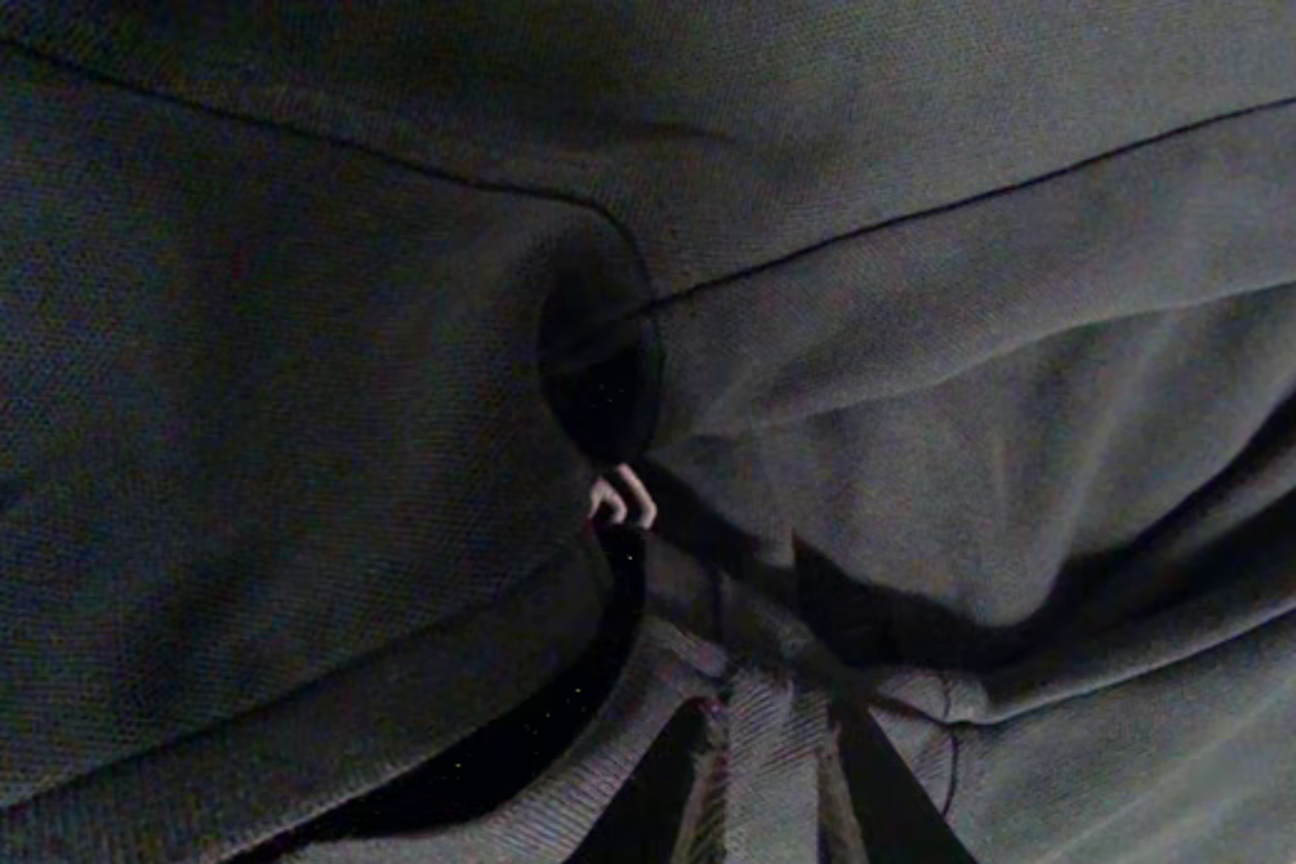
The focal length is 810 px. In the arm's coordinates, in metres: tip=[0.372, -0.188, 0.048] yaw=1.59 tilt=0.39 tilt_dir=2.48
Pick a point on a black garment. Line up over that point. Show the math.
Black garment: pixel (1032, 300)
Spot straight below the gripper: (723, 683)
Error right in the picture: about 0.058 m
Error up in the picture: about 0.052 m
Picture right, in the arm's axes = (cos(yaw), sin(yaw)) = (cos(1.59), sin(1.59)) = (-0.019, 1.000)
Picture up, in the arm's axes = (-sin(yaw), cos(yaw)) = (-1.000, -0.019)
Move = error right * picture right + error up * picture up = 0.058 * (-0.019, 1.000) + 0.052 * (-1.000, -0.019) = (-0.053, 0.057) m
New position = tip + move = (0.372, -0.188) + (-0.053, 0.057) = (0.319, -0.131) m
Distance to move = sqrt((-0.053)^2 + 0.057^2) = 0.078 m
Lined up already (within 0.02 m)? 0.078 >= 0.02, so no
